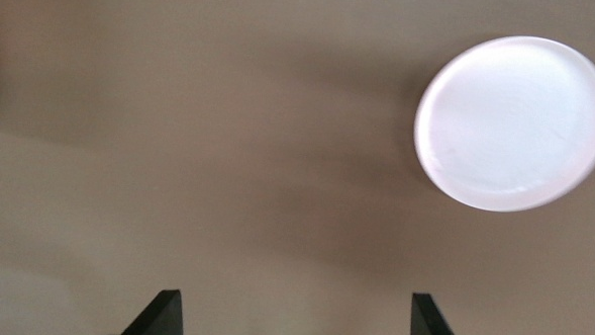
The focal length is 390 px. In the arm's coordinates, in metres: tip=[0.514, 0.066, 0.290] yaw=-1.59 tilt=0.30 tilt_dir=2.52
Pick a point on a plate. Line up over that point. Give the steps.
Plate: pixel (515, 116)
Spot straight below the gripper: (359, 119)
Offset right in the picture ≈ 0.164 m
Offset up in the picture ≈ 0.008 m
Picture right, in the arm's axes = (cos(yaw), sin(yaw)) = (cos(-1.59), sin(-1.59)) = (-0.019, -1.000)
Picture up, in the arm's axes = (-sin(yaw), cos(yaw)) = (1.000, -0.019)
Move = offset right × picture right + offset up × picture up = 0.164 × (-0.019, -1.000) + 0.008 × (1.000, -0.019) = (0.005, -0.164) m
Target = tip + move = (0.514, 0.066) + (0.005, -0.164) = (0.519, -0.098) m
Length of the move = √(0.005² + (-0.164)²) = 0.164 m
Lined up to begin with (within 0.02 m)? 0.164 ≥ 0.02, so no
